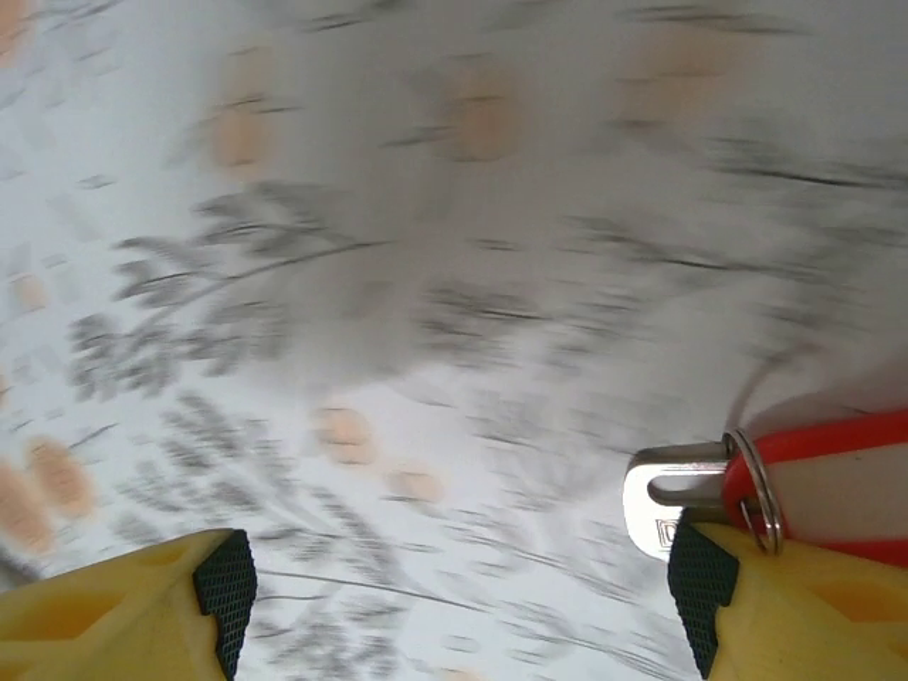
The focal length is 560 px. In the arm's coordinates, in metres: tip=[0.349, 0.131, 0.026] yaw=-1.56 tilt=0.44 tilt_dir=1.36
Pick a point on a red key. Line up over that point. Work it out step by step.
Red key: pixel (822, 434)
Spot straight below the gripper: (497, 500)
Gap right in the image ≈ 0.050 m
Gap up in the image ≈ 0.025 m
Image right, in the arm's axes = (cos(yaw), sin(yaw)) = (cos(-1.56), sin(-1.56)) = (0.011, -1.000)
Image up, in the arm's axes = (-sin(yaw), cos(yaw)) = (1.000, 0.011)
Move = gap right × image right + gap up × image up = 0.050 × (0.011, -1.000) + 0.025 × (1.000, 0.011) = (0.026, -0.050) m
New position = tip + move = (0.349, 0.131) + (0.026, -0.050) = (0.375, 0.081) m
Distance to move = √(0.026² + (-0.050)²) = 0.056 m
Lined up before moving (within 0.02 m)? 0.056 ≥ 0.02, so no
